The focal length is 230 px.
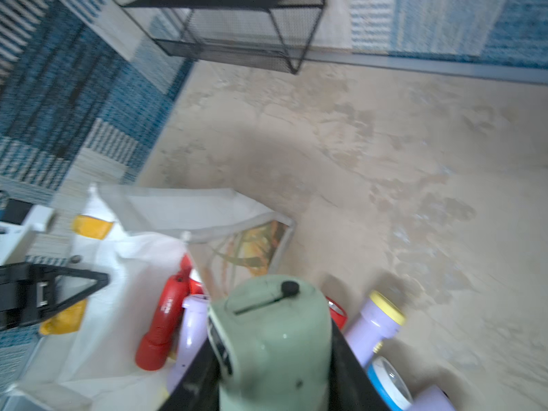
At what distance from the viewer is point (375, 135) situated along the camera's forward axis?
37.1 centimetres

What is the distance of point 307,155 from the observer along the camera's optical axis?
0.409m

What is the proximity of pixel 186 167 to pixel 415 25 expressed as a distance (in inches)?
18.85

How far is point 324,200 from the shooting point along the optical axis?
37.6cm

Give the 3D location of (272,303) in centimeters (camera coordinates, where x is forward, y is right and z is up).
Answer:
(7.5, 0.0, -3.0)

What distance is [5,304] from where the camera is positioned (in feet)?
0.809

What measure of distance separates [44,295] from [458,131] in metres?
0.580

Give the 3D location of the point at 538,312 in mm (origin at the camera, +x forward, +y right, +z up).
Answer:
(252, 289, -109)

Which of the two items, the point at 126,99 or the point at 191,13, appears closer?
the point at 191,13

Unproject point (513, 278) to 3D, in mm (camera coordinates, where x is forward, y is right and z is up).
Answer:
(267, 277, -78)

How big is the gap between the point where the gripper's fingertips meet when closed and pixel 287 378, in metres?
0.028

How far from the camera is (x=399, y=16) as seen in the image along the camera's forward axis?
35.2 cm

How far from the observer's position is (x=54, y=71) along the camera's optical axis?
44.4 centimetres

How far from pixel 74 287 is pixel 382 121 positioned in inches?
19.75

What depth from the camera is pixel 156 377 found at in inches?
12.07

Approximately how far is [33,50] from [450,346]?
780 mm

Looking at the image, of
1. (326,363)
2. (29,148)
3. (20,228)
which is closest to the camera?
(326,363)

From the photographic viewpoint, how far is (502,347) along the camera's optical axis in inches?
10.09

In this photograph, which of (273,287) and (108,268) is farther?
(108,268)

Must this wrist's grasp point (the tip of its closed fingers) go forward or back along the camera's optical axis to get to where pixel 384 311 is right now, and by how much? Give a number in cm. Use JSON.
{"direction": "forward", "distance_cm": 17.4}

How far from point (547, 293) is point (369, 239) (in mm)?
187

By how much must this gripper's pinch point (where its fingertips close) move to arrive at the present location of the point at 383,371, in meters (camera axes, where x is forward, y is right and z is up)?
(0.163, 0.122, -0.122)

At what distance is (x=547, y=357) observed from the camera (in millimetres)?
242

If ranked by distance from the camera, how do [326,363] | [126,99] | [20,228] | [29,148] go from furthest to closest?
[126,99]
[29,148]
[20,228]
[326,363]

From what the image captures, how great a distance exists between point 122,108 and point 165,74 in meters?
0.145

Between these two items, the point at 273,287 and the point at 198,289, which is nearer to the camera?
the point at 273,287

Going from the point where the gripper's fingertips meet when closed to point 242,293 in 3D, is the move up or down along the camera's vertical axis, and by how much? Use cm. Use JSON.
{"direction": "up", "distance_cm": 2.2}
